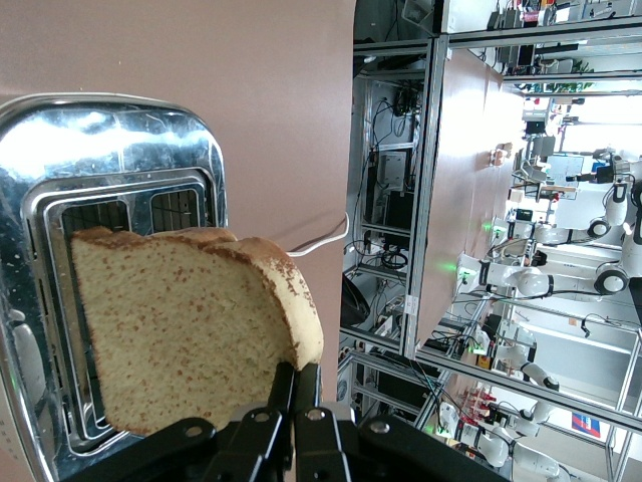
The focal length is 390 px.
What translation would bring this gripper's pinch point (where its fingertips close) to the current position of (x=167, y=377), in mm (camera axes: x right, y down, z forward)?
(-67, 7, 28)

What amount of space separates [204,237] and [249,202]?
40.5 cm

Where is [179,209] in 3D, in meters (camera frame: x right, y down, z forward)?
(-0.098, -0.022, 0.262)

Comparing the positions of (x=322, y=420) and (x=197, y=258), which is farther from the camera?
(x=197, y=258)

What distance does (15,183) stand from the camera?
0.571 ft

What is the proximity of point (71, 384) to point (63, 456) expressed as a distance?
4.2cm

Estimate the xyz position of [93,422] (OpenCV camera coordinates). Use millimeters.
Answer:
(-138, 108, 231)

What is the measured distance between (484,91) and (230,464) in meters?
1.937

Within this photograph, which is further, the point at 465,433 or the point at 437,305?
the point at 465,433

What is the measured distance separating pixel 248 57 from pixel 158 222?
0.353m

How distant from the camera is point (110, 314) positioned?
0.201m

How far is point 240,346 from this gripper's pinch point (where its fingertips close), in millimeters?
29

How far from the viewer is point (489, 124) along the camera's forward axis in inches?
76.30

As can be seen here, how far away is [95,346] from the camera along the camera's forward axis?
216 millimetres

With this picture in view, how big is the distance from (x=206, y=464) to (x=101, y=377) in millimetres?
151

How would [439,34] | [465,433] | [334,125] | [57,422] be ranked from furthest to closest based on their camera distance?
1. [465,433]
2. [439,34]
3. [334,125]
4. [57,422]

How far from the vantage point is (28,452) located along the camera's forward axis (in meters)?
0.205

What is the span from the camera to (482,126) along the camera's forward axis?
1.816 metres

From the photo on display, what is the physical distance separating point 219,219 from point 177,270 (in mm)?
118

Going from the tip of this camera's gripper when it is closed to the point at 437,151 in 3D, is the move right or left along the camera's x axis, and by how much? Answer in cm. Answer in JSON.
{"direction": "right", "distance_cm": 40.2}

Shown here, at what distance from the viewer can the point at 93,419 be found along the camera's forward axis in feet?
0.756

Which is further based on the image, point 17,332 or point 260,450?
point 17,332

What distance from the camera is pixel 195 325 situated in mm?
175

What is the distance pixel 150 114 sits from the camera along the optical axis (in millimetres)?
226

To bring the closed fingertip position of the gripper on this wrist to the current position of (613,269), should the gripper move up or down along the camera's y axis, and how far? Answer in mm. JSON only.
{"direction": "down", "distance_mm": 55}

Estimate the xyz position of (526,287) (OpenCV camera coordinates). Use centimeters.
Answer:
(94.9, 21.1, 180.9)

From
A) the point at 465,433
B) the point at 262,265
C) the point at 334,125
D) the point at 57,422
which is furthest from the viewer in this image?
the point at 465,433
